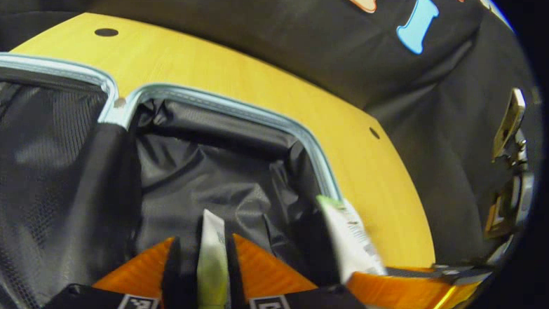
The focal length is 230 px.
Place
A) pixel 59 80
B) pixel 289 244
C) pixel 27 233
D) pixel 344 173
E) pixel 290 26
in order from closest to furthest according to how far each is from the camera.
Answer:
pixel 27 233 → pixel 59 80 → pixel 289 244 → pixel 344 173 → pixel 290 26

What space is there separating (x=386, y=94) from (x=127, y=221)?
2.827 feet

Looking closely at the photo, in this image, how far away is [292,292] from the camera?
0.271 feet

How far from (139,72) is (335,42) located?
514 millimetres

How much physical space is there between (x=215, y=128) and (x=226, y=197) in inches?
3.30

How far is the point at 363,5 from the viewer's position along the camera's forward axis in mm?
455

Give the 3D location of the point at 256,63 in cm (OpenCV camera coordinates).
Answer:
(-3.5, -26.6, 53.8)

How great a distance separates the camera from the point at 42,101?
4.73 inches

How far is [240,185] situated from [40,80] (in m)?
0.255

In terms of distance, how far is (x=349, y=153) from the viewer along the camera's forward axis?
1.627 feet

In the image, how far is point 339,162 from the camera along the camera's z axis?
0.438m

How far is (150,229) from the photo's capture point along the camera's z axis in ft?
0.507

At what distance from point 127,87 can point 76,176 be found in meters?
0.217

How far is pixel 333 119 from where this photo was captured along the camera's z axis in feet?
1.867

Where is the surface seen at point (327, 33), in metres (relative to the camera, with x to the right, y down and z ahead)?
(0.169, -0.356, 0.518)

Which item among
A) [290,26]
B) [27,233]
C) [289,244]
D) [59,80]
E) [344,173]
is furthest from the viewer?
[290,26]

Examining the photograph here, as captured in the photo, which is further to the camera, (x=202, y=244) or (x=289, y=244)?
(x=289, y=244)

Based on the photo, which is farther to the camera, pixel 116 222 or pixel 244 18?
pixel 244 18

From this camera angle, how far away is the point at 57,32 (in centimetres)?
22.3

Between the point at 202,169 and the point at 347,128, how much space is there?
0.465 metres

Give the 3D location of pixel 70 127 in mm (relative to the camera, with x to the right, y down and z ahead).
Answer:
(-170, -26, 131)

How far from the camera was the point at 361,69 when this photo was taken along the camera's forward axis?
638 mm

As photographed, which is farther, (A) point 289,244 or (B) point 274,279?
(A) point 289,244
